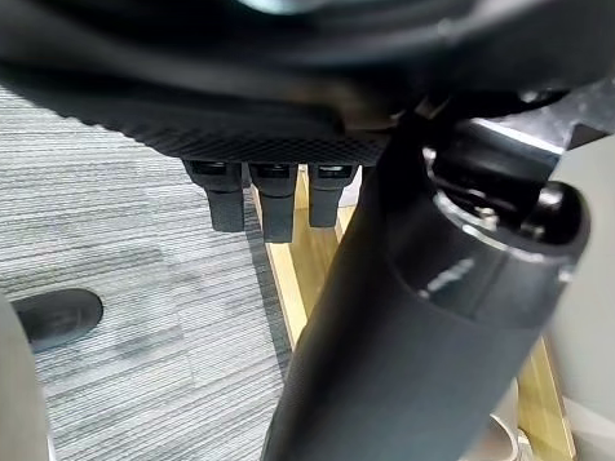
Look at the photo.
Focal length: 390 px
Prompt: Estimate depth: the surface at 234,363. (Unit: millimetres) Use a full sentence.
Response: From where the picture was taken, the surface at 234,363 is about 637 mm away.

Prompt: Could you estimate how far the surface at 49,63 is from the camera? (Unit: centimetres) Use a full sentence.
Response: Relative to the camera, the surface at 49,63 sits at a depth of 5.3 cm.

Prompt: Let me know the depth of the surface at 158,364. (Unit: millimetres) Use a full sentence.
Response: The camera sees the surface at 158,364 at a depth of 577 mm.

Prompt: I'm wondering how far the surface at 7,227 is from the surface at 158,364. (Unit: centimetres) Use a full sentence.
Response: A straight line from the surface at 158,364 to the surface at 7,227 would be 26.3 cm long.

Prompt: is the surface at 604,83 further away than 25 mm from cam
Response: Yes

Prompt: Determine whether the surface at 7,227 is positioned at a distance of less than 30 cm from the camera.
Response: No

